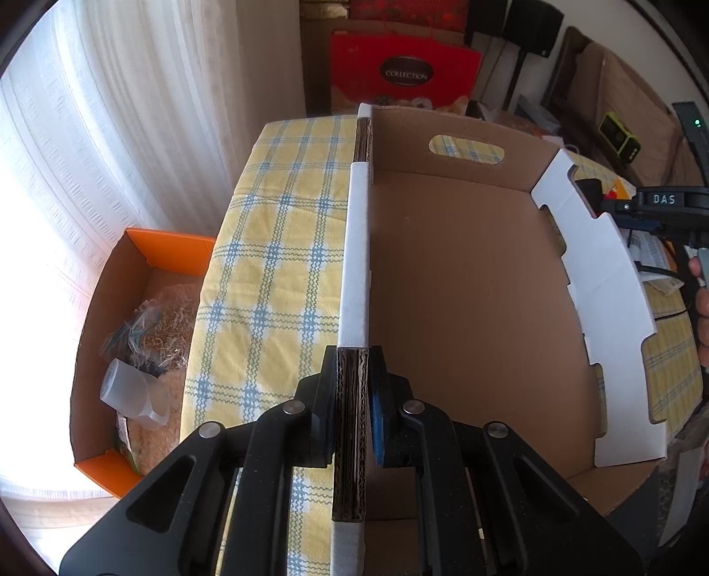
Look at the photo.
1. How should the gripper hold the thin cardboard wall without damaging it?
Grip it firmly but gently, so the cardboard does not get crushed or bent.
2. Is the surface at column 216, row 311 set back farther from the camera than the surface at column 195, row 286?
nope
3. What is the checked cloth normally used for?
It is normally used to cover and protect a table.
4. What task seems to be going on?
Gripping or moving a cardboard box
